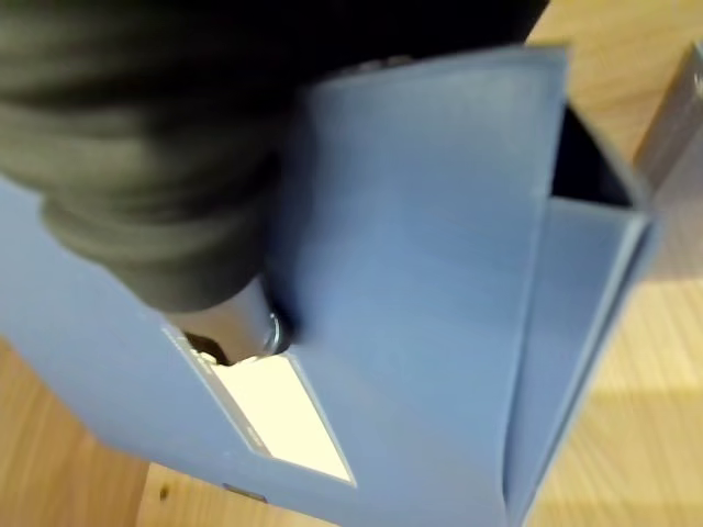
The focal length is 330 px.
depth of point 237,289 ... 7 centimetres.
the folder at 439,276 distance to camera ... 7 centimetres.
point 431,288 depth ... 7 centimetres.
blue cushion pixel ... Can't see any blue cushion.
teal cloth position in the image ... No teal cloth visible.
